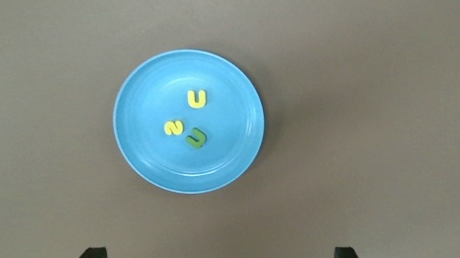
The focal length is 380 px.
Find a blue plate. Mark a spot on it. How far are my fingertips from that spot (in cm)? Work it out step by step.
Where the fingertips would meet: pixel (222, 255), depth ≈ 16.4 cm
Blue plate: pixel (187, 141), depth ≈ 52.5 cm
Ahead = object depth - fingertip depth = 52.5 - 16.4 = 36.1 cm
Right of the fingertips ≈ -7.0 cm
Down from the fingertips ≈ -2.0 cm
Distance = √(ahead² + right² + down²) = √(36.1² + (-7.0)² + (-2.0)²) = 36.8 cm
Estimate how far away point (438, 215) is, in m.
0.58
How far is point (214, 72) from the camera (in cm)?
50.5
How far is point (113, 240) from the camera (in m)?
0.57
